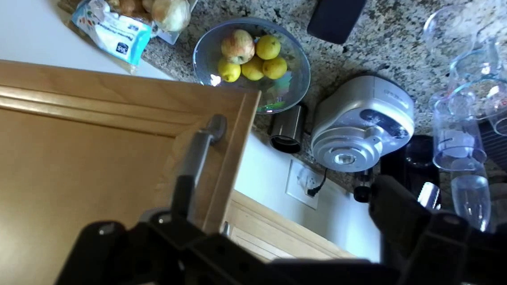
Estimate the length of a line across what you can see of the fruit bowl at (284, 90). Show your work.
Actual size ≈ 29.3 cm
Opposite edges: (203, 35), (307, 90)
Apparent size = √((307 - 203)² + (90 - 35)²) = 118 px
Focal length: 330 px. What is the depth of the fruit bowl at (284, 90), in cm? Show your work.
Distance = focal length · actual size / apparent size = 330 · 29.3 / 118 = 81.9 cm
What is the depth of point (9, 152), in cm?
23.3
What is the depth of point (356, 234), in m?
1.14
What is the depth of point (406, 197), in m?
0.13
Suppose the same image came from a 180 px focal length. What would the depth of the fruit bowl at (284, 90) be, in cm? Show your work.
Distance = focal length · actual size / apparent size = 180 · 29.3 / 118 = 44.7 cm
